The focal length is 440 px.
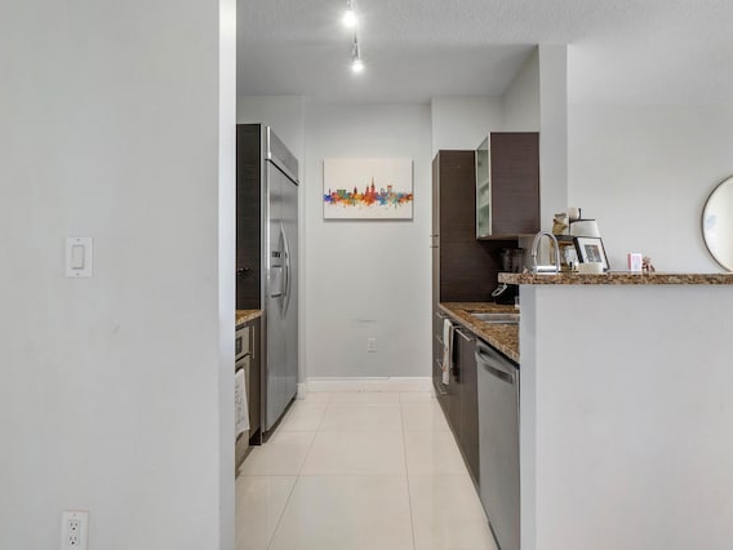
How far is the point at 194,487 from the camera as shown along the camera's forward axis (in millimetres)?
1246

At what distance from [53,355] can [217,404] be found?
19.8 inches

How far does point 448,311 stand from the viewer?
10.1 ft

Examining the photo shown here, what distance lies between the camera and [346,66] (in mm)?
3486

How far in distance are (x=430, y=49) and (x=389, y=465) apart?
111 inches

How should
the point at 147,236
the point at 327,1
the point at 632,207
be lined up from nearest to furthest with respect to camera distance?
the point at 147,236 < the point at 327,1 < the point at 632,207

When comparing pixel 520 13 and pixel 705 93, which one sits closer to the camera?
pixel 520 13

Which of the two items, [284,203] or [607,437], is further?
[284,203]

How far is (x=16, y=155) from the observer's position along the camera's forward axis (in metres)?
1.24

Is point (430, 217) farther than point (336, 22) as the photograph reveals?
Yes

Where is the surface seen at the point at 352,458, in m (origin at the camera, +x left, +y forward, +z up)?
(0.08, 2.67, -1.12)

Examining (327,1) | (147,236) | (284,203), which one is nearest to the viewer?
(147,236)

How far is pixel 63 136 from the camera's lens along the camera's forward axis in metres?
1.24

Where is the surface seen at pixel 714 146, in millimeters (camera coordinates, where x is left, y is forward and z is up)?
(-3271, 4203, 1208)

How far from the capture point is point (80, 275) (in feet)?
4.10

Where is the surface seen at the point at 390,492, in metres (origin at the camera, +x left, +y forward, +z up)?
(-0.12, 2.26, -1.12)

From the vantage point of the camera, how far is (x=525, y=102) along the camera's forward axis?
3.45 meters

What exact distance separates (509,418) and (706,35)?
311 centimetres

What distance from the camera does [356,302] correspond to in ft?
14.0

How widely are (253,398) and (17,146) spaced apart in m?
1.95

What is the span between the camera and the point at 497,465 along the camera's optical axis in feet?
5.62

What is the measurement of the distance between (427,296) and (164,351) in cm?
324

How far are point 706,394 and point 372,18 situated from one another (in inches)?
104
